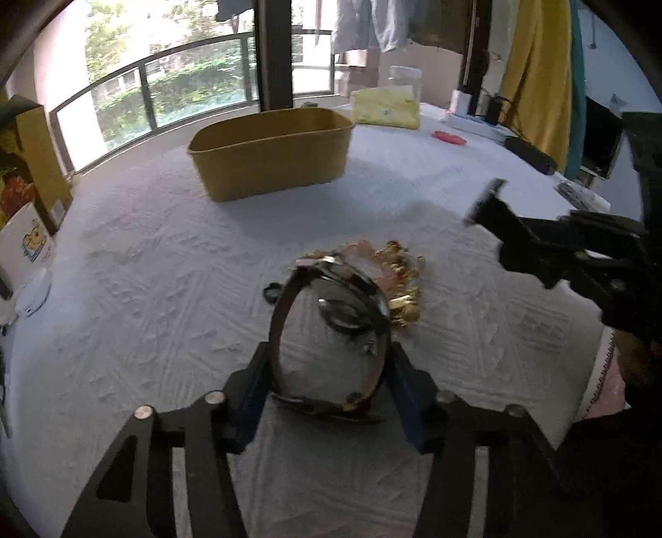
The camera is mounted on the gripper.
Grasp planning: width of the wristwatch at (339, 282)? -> Roughly 0.05m
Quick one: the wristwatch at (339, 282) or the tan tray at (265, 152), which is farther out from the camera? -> The tan tray
